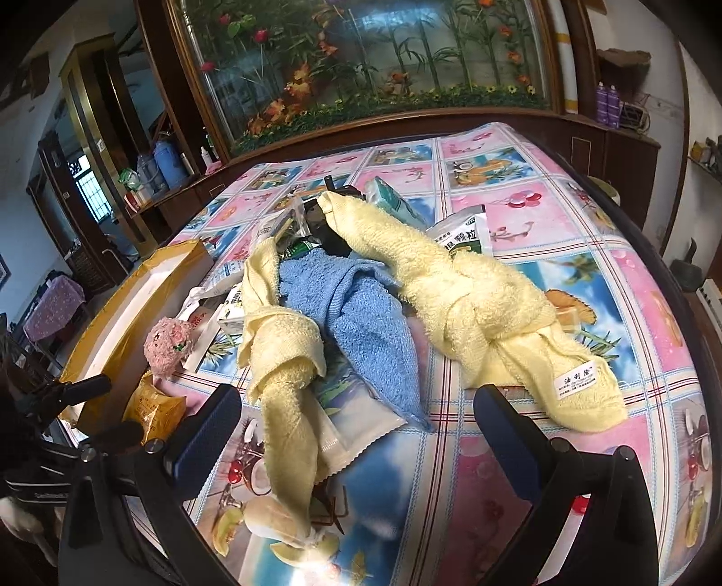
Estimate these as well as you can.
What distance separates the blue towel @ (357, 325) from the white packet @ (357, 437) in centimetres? 7
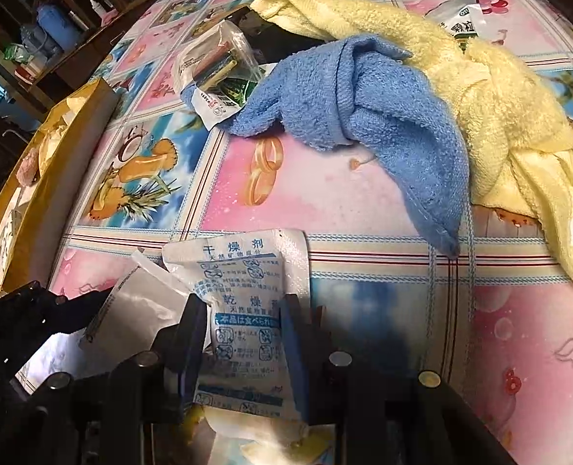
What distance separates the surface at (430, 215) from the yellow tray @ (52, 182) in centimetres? 31
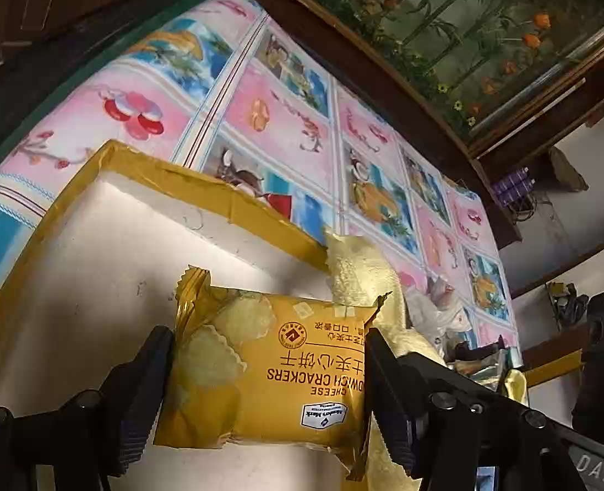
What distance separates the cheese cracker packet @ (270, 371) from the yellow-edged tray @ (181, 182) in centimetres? 11
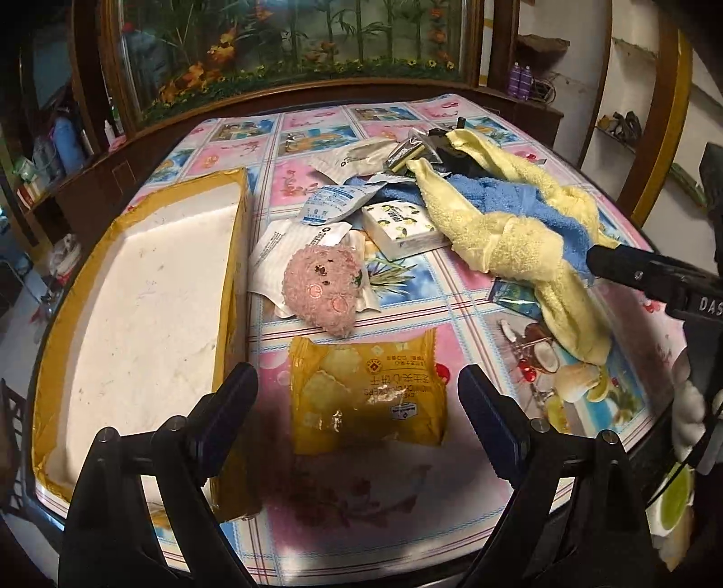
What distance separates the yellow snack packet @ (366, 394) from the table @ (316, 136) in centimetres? 43
